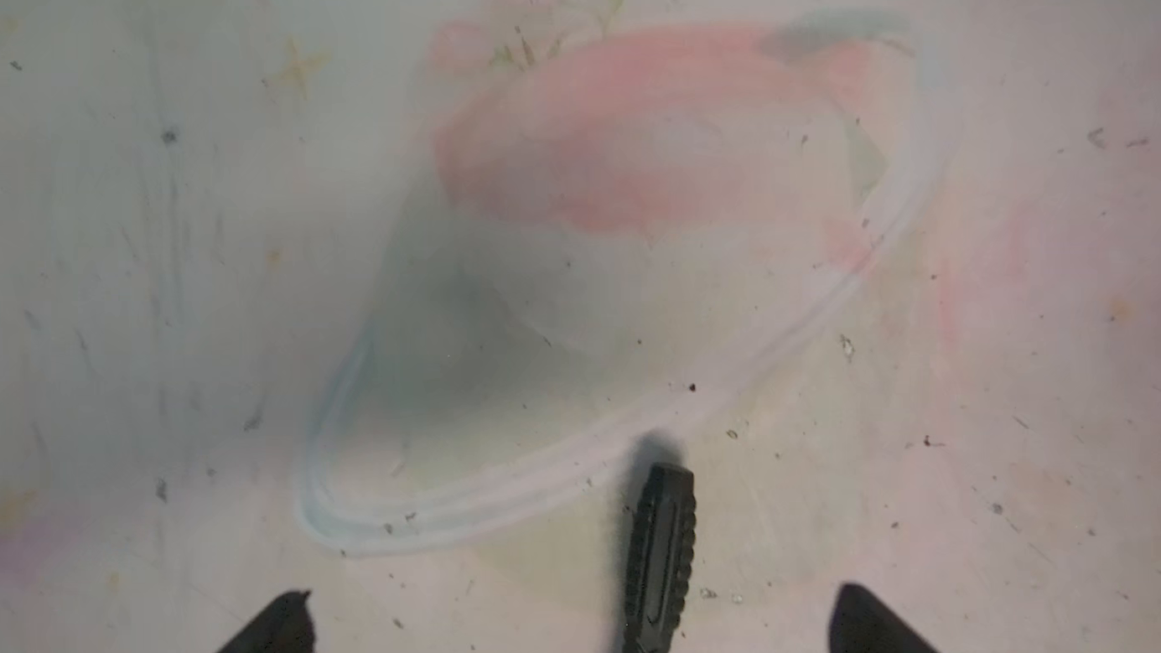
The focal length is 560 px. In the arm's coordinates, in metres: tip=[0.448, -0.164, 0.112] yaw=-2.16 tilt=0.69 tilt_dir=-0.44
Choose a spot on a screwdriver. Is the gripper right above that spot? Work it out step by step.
Screwdriver: pixel (663, 521)
Going straight down, the gripper lands at: (599, 499)
Error right in the image ~ 0.022 m
Error up in the image ~ -0.004 m
Image right, in the arm's axes = (cos(yaw), sin(yaw)) = (cos(-2.16), sin(-2.16)) = (-0.556, -0.831)
Image up, in the arm's axes = (-sin(yaw), cos(yaw)) = (0.831, -0.556)
Move = error right * image right + error up * image up = 0.022 * (-0.556, -0.831) + (-0.004) * (0.831, -0.556) = (-0.016, -0.016) m
Goal = tip + move = (0.448, -0.164) + (-0.016, -0.016) = (0.432, -0.180) m
Length of the move = sqrt((-0.016)**2 + (-0.016)**2) = 0.023 m
Lined up (within 0.02 m)? 0.023 >= 0.02, so no
